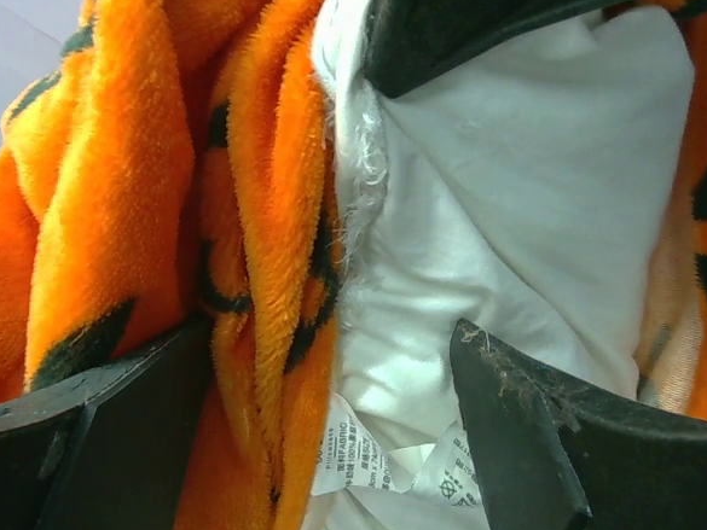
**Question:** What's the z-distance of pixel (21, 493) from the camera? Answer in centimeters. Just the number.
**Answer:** 5.8

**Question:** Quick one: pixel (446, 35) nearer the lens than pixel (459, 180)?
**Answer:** Yes

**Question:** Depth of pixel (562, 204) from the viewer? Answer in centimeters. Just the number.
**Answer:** 12.8

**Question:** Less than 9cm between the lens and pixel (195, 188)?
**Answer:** No

